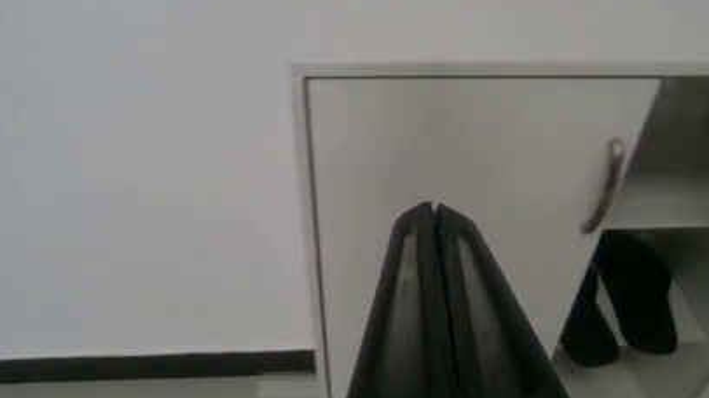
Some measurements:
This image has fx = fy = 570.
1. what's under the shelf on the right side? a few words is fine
a pair of dark slippers or shoes
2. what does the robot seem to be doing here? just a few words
opening or closing a cabinet door
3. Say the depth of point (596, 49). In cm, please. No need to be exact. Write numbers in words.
thirty-eight centimetres
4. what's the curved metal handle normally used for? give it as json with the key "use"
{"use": "gripping to pull or push something"}
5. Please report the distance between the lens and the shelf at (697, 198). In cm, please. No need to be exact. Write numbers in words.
fifty-nine centimetres
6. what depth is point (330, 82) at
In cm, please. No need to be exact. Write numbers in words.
thirty-six centimetres
